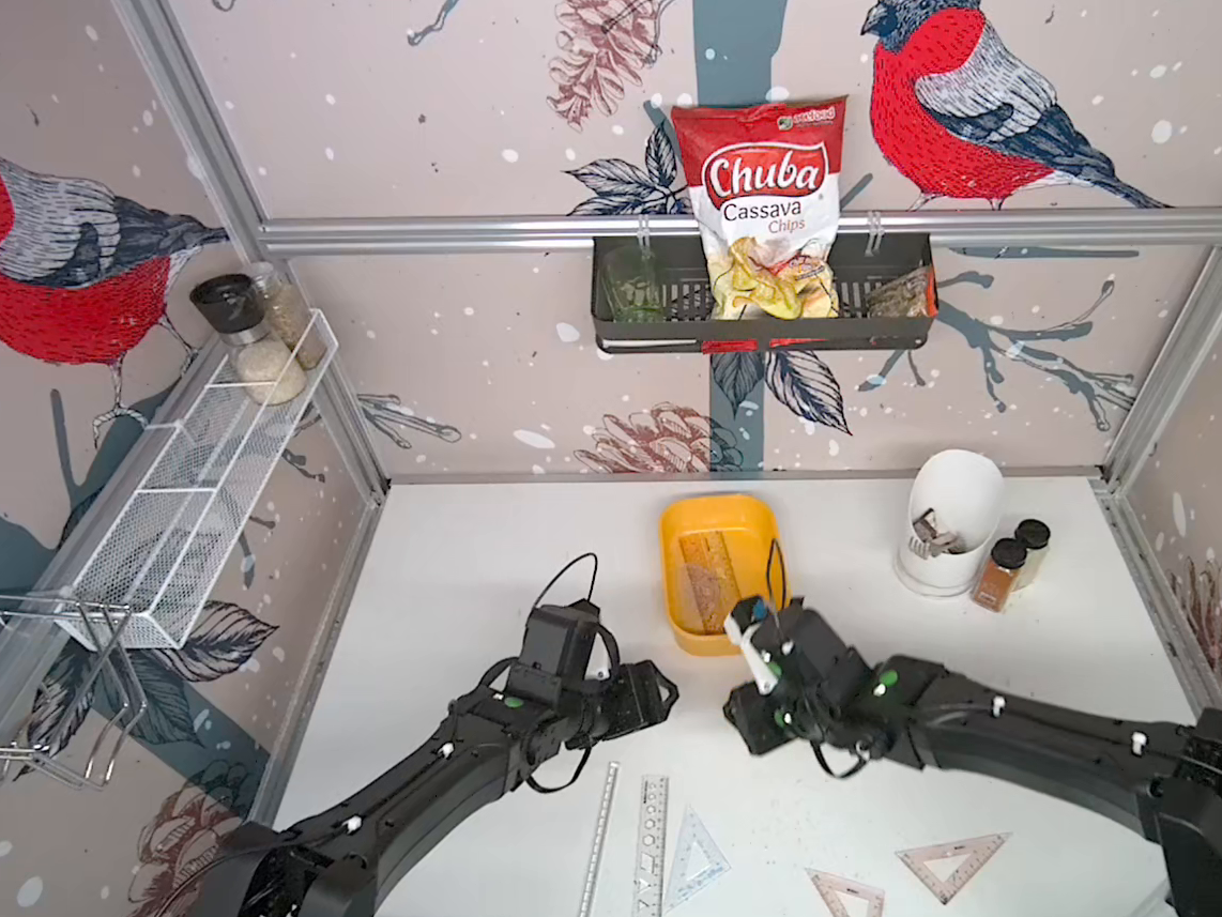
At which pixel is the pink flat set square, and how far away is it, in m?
(975, 851), 0.858 m
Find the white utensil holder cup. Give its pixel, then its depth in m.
(957, 497), 1.039 m
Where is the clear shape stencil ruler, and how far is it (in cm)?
(652, 857), 85.6 cm
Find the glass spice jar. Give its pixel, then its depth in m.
(285, 304), 0.861 m
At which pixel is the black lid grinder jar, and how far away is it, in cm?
(233, 305), 78.4 cm
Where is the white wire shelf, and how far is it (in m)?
(201, 488), 0.790 m
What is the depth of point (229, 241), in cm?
92.1
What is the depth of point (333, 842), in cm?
46.2
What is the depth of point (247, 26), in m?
0.789
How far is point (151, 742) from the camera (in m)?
0.800
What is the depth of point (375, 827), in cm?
48.2
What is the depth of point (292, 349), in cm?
86.0
